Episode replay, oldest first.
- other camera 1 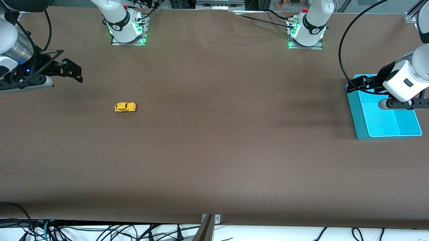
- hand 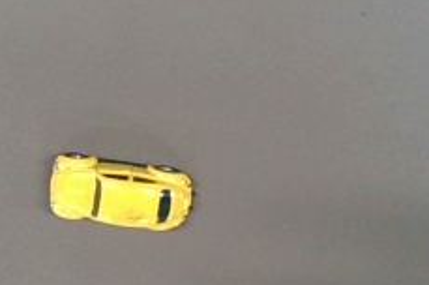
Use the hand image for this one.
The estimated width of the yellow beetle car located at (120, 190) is 45 mm.
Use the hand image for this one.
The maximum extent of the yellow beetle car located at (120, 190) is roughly 107 mm.
